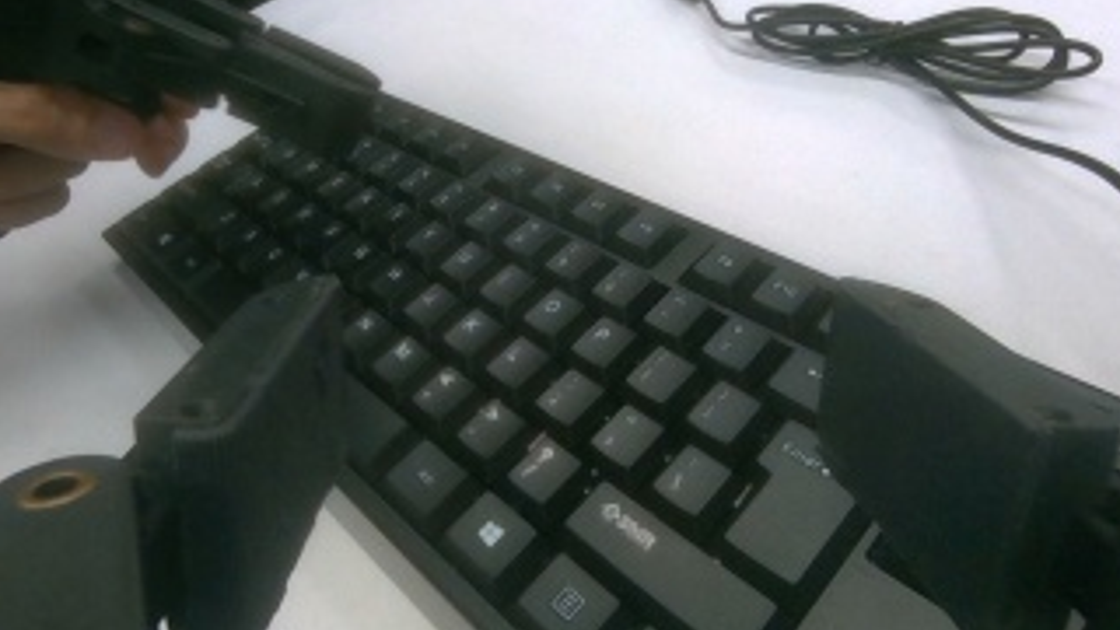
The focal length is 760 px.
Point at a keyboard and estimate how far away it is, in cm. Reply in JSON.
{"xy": [589, 344], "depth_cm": 20.4}
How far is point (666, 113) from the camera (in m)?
0.31
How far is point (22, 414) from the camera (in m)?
0.26
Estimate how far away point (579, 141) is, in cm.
31.3
